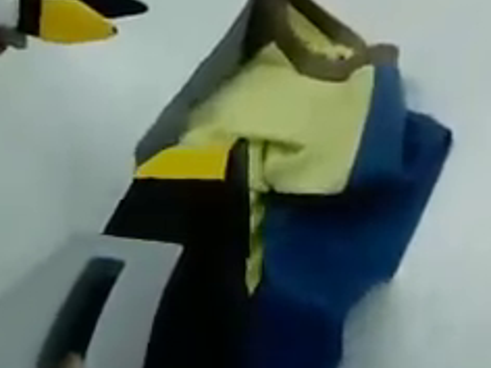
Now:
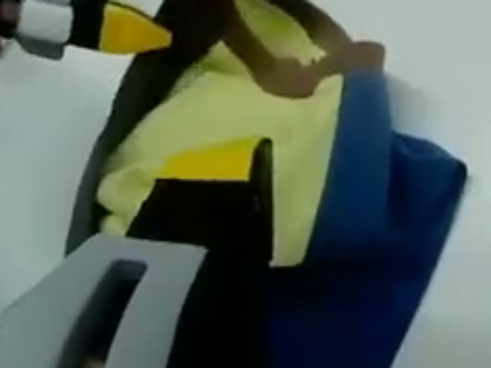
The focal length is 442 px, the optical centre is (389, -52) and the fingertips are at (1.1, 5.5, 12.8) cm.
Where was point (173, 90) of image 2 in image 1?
[237, 73]
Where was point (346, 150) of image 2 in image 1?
[376, 116]
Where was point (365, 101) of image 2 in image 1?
[387, 85]
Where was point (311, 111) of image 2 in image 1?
[348, 89]
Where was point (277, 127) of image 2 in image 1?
[316, 103]
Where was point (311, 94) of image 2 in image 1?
[347, 78]
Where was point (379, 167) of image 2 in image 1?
[396, 130]
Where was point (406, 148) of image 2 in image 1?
[414, 119]
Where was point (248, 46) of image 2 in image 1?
[292, 44]
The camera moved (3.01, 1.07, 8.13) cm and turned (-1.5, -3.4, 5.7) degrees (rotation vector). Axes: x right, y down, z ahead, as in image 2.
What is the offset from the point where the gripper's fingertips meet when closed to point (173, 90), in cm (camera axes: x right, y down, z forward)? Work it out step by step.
Match in image 1: (237, 73)
Lens distortion: too large to triangulate
Depth: about 21.7 cm
Right of the camera: about -12.1 cm
Down from the camera: about 7.9 cm
Offset = (right, down, depth) - fingertips = (-12.1, 7.9, 21.7) - (1.1, 5.5, 12.8) = (-13.2, 2.4, 8.9) cm
Between the fingers? no
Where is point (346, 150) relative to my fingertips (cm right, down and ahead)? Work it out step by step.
Match in image 1: (376, 116)
Lens distortion: noticeable, but triangulation still works here
Corrected for the turn = (376, 116) rotated by (1.5, 3.4, -5.7) degrees = (418, 102)
Shift in x = 418 - 346 = 72 px
Pixels from centre = 418 - 389 = 29 px
Depth = (focal length * move right - pixels from centre * move ahead) / shift = (442 * 3.01 - 29 * 8.13) / 72 = (1330.42 - 235.77) / 72 = 1094.65 / 72 = 15.2 cm
Right of the camera: about -1.6 cm
Down from the camera: about 7.5 cm
Offset = (right, down, depth) - fingertips = (-1.6, 7.5, 15.2) - (1.1, 5.5, 12.8) = (-2.7, 2.0, 2.4) cm
Between the fingers? no
